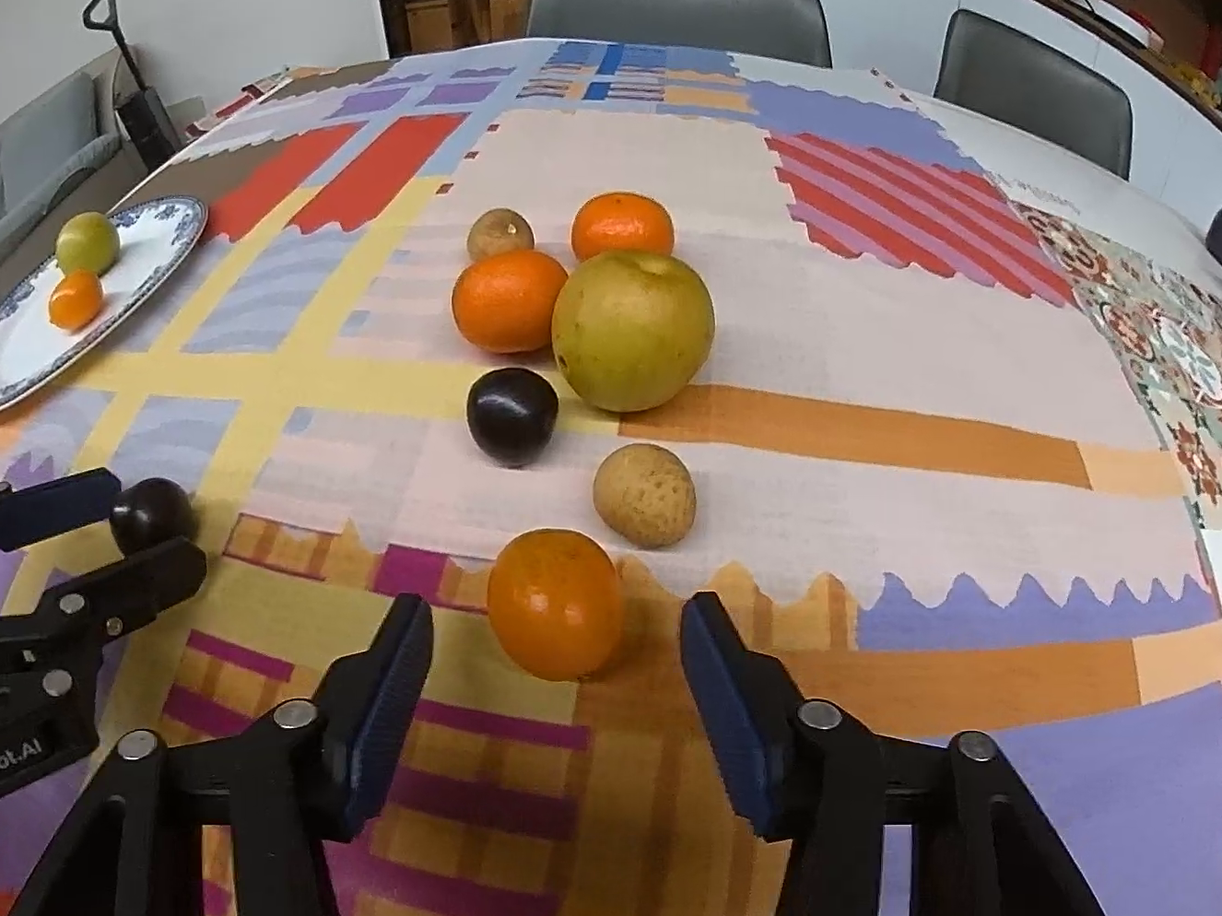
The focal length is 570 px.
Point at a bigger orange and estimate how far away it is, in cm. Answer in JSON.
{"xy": [616, 218], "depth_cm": 19.5}
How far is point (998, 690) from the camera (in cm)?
11.3
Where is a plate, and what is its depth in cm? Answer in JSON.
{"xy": [160, 243], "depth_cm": 28.2}
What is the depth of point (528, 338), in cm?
17.7
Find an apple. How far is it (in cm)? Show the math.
Location: (631, 318)
Edge pixels: (552, 331), (713, 331)
Apparent size = 713 - 552 = 161 px
Physical size ≈ 4.5 cm
Distance from the camera = focal length · physical size / apparent size = 570 · 4.5 / 161 = 15.9 cm
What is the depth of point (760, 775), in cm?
6.6
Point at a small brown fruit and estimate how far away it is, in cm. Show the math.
Location: (641, 485)
Edge pixels: (603, 463), (691, 526)
Apparent size = √((691 - 603)² + (526 - 463)²) = 108 px
Physical size ≈ 2.7 cm
Distance from the camera = focal length · physical size / apparent size = 570 · 2.7 / 108 = 14.2 cm
